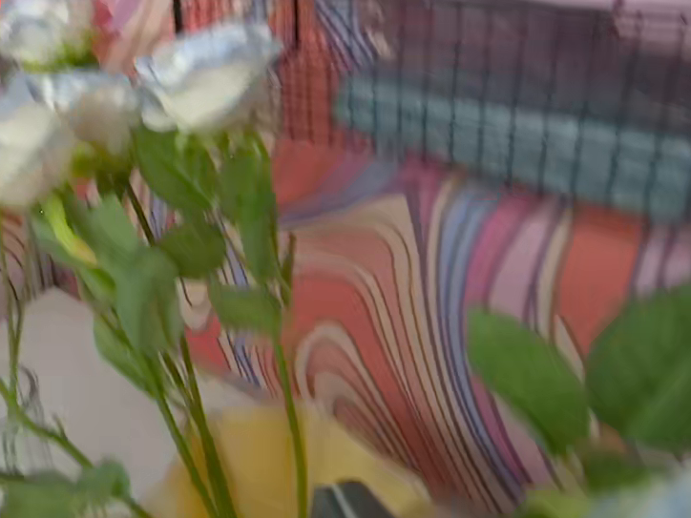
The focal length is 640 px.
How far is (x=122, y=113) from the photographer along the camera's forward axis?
1.111 ft

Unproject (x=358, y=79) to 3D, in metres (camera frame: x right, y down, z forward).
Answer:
(0.006, -0.092, 0.368)

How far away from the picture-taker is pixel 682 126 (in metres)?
0.34

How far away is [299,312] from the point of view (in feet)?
2.42

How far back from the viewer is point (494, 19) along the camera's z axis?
33.1 cm

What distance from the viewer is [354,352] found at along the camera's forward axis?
0.72 metres

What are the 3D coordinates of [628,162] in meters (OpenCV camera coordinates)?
(0.112, -0.042, 0.334)

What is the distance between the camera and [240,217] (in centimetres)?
38.3

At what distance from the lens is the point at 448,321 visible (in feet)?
2.16

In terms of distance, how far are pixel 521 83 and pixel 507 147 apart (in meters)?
0.03

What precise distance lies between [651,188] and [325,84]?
0.33m

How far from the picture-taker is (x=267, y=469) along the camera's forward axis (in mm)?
430

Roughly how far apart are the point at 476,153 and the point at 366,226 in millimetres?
298

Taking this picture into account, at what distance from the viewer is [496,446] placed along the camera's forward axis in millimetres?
690

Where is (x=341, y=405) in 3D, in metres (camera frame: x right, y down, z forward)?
(-0.014, 0.143, 0.760)
